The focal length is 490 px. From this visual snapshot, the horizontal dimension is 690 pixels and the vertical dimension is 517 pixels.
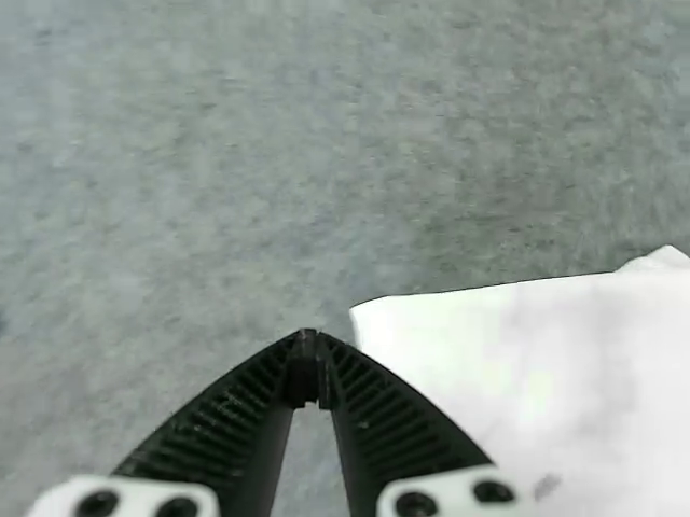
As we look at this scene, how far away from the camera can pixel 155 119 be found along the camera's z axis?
0.224 m

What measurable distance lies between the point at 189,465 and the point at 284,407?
32 mm

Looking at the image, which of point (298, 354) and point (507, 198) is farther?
point (507, 198)

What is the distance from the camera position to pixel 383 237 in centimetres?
22.2

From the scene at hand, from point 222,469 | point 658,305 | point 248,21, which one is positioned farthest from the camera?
point 248,21

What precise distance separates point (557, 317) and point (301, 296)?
0.109 meters

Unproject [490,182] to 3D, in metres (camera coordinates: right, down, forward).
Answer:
(0.071, -0.032, 0.224)

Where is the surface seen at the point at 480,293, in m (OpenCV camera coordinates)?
(0.063, 0.017, 0.211)

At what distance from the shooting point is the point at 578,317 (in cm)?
20.5

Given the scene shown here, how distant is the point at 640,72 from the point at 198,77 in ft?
0.673

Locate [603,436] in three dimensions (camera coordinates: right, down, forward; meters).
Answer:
(0.108, 0.074, 0.198)

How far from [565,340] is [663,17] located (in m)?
0.162

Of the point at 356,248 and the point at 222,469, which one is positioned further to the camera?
the point at 356,248

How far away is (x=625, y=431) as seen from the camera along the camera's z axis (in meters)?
0.198

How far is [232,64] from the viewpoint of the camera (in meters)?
0.227

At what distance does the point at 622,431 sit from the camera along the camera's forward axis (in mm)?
198

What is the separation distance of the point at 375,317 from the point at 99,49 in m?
0.175

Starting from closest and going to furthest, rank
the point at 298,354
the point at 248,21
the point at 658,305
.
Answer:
1. the point at 298,354
2. the point at 658,305
3. the point at 248,21

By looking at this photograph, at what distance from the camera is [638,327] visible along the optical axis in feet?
0.666

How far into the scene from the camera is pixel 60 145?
8.78 inches

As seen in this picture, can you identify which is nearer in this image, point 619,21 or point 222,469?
point 222,469

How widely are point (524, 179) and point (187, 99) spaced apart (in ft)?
0.519

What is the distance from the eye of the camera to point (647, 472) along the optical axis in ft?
0.639
